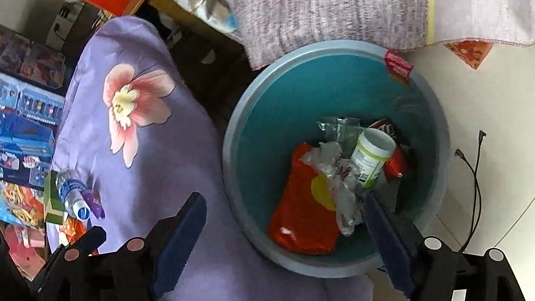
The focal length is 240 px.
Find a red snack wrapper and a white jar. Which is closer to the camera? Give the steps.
Red snack wrapper: pixel (300, 214), depth ≈ 27.2 cm
White jar: pixel (370, 158), depth ≈ 30.7 cm
Comparison: 27.2 < 30.7
Closer to the camera: red snack wrapper
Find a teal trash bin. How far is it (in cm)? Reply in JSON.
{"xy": [249, 130], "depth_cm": 29.1}
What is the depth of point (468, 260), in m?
0.061
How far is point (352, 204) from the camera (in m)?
0.280
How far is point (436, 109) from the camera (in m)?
0.179
